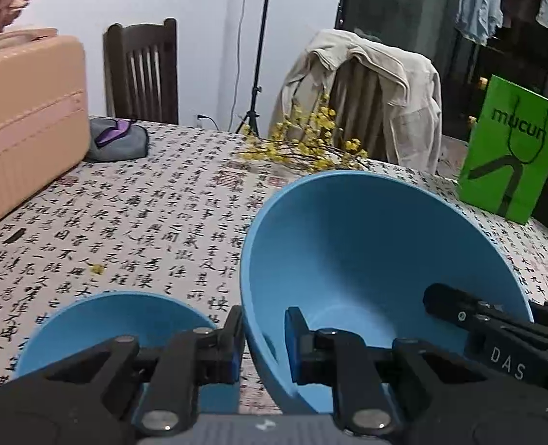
Q: How far is the green paper bag at (513, 150) from me, looking through this camera (centimeters)? Format: JSON
A: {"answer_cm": 61.9}
Q: How far does the camera sit from the yellow flower sprig at (305, 145) (centimeters)? Format: JSON
A: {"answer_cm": 68.7}
Q: Is the calligraphy-print tablecloth at (135, 223) in excess of 80 cm from the lens? Format: JSON
A: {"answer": false}
Q: How far is point (333, 31) from where the picture was taken (centimeters)? Format: JSON
A: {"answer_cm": 125.2}
Q: How far off is point (204, 250) from the calligraphy-print tablecloth at (135, 223) (centimeters)? Format: JSON
A: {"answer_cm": 11.6}
Q: Judging from the image, how far is the yellow flower sprig at (305, 145) from the green paper bag at (513, 150) (centimeters)? Format: JSON
A: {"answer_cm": 43.9}
Q: How far does point (264, 272) lie from the point of view of this shot (centimeters)? Format: JSON
A: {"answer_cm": 17.2}
